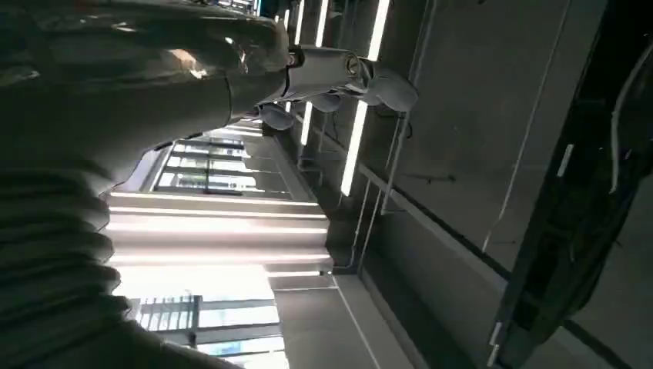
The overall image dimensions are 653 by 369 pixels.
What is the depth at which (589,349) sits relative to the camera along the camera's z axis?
1022mm

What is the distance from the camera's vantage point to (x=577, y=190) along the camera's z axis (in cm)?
49.1
